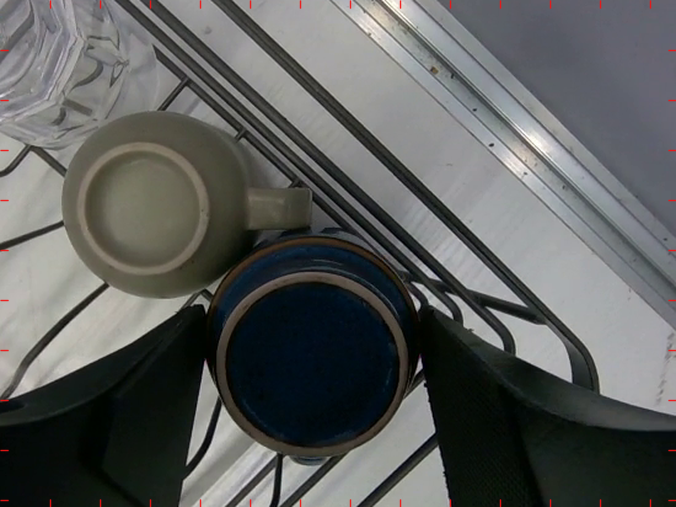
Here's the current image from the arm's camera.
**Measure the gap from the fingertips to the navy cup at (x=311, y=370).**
approx. 28 millimetres

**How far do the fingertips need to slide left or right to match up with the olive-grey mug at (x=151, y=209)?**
46 millimetres to the left

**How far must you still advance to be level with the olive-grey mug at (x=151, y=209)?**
approx. 16 millimetres

